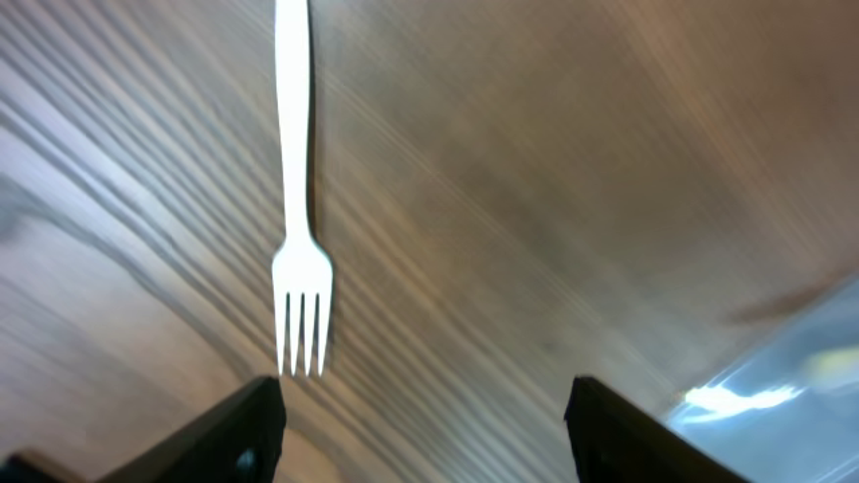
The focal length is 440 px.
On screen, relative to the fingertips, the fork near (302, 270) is higher.
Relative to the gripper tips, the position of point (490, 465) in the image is lower.
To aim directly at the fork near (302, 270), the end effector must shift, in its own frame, down.
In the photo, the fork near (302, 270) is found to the left of the gripper.
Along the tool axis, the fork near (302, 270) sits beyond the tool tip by 10.4 cm.
